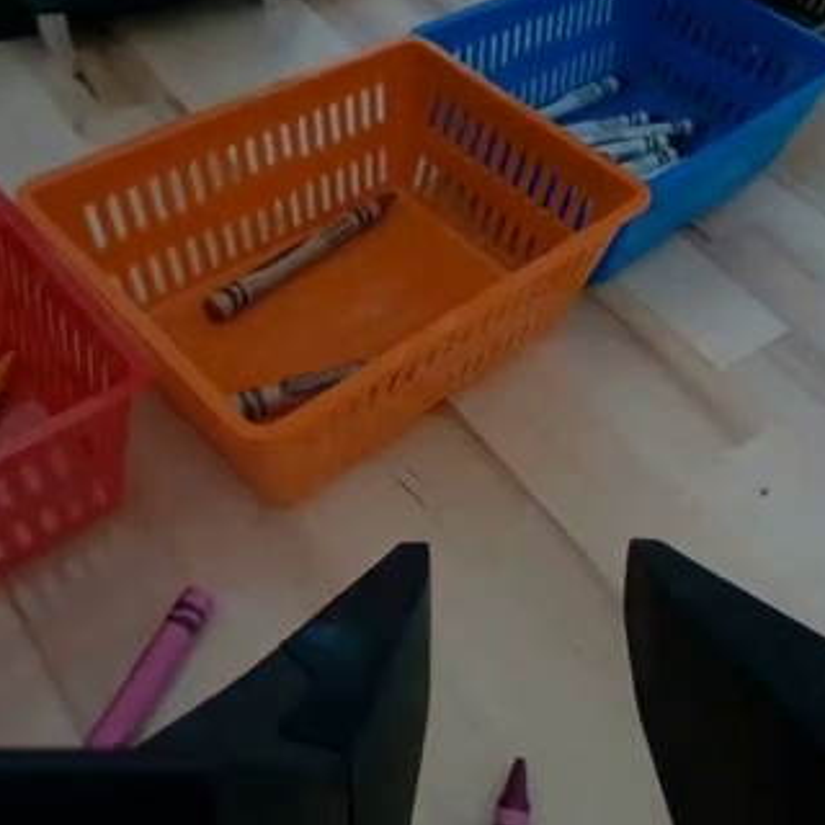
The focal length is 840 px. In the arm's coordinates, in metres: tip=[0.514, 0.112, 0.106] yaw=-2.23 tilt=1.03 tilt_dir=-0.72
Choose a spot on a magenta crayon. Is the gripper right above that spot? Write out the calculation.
Magenta crayon: pixel (509, 823)
Going straight down, the gripper lands at: (452, 797)
Gap right in the image ≈ 0.013 m
Gap up in the image ≈ -0.005 m
Image right, in the arm's axes = (cos(yaw), sin(yaw)) = (cos(-2.23), sin(-2.23)) = (-0.612, -0.790)
Image up, in the arm's axes = (-sin(yaw), cos(yaw)) = (0.790, -0.612)
Move = gap right · image right + gap up · image up = 0.013 · (-0.612, -0.790) + (-0.005) · (0.790, -0.612) = (-0.012, -0.007) m
New position = tip + move = (0.514, 0.112) + (-0.012, -0.007) = (0.502, 0.105) m
Distance to move = √((-0.012)² + (-0.007)²) = 0.014 m
Lined up (within 0.02 m)? 0.014 < 0.02, so yes
